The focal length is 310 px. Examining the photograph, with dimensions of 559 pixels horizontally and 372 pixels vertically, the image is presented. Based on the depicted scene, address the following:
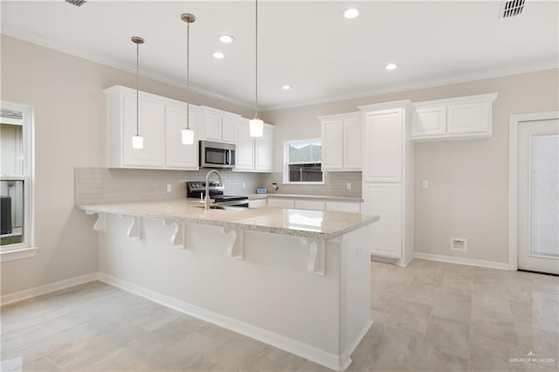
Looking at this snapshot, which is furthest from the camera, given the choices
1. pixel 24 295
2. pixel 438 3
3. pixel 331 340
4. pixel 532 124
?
pixel 532 124

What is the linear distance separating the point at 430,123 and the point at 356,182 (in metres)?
1.48

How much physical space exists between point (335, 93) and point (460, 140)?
6.74 ft

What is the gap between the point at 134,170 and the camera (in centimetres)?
405

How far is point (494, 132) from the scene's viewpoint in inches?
164

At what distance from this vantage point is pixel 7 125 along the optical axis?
3096mm

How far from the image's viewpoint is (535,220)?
4.01 meters

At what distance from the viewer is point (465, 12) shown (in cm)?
272

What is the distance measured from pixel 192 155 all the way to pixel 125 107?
3.79ft

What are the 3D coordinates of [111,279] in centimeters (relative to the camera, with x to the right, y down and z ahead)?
(-196, 108, 357)

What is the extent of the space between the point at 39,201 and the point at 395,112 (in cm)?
444

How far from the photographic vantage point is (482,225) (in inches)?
169

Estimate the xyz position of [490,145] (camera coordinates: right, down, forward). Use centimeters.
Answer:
(289, -56, 421)

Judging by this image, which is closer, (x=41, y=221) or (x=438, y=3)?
(x=438, y=3)

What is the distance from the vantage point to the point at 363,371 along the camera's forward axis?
6.43 feet

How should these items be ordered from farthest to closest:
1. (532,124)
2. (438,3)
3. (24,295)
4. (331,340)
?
1. (532,124)
2. (24,295)
3. (438,3)
4. (331,340)

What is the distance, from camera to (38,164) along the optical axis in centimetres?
320

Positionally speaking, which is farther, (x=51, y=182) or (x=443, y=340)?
(x=51, y=182)

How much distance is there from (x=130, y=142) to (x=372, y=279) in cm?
336

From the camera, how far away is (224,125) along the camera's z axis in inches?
197

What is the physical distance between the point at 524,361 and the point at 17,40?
5103 mm

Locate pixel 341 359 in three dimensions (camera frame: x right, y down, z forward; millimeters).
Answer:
(408, 1134, 2006)

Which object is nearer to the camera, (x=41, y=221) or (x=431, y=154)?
(x=41, y=221)
